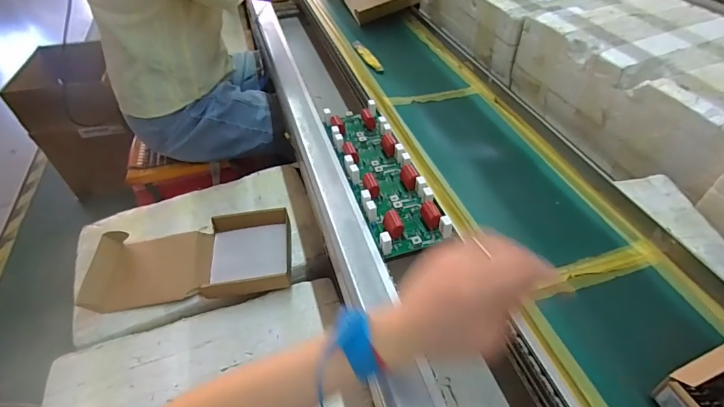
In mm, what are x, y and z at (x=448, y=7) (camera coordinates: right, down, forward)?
(229, -518, 1046)

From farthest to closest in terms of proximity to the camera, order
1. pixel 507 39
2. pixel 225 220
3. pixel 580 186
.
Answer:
pixel 507 39
pixel 225 220
pixel 580 186

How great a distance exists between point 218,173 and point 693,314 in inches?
38.65

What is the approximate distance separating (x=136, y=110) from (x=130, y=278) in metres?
0.429

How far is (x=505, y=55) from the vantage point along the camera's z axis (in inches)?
34.44

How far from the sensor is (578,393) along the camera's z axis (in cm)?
33.2

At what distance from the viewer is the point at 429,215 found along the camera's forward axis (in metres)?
0.468

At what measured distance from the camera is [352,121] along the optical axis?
0.652 metres

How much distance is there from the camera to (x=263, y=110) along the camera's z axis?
969 mm

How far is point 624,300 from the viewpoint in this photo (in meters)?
0.404

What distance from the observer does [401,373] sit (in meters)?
0.344

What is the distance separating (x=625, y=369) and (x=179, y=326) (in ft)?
2.053

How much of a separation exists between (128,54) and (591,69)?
92.2cm

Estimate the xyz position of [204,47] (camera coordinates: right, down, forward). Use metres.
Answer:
(-0.367, -0.364, 0.921)

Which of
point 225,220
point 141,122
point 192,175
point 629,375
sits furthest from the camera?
point 192,175

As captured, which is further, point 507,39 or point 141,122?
point 141,122

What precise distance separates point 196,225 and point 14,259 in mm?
1255

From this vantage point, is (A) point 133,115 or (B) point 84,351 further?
(A) point 133,115

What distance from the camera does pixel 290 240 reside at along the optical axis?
74.2 centimetres

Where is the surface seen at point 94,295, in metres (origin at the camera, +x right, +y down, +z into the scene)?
(-0.464, 0.159, 0.685)

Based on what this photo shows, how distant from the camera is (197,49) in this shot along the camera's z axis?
2.957ft

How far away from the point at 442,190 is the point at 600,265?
193 mm

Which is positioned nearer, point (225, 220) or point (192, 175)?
point (225, 220)
